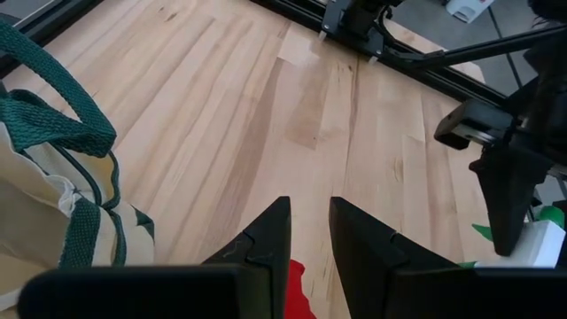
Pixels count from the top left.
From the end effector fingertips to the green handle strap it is 10.5 cm.
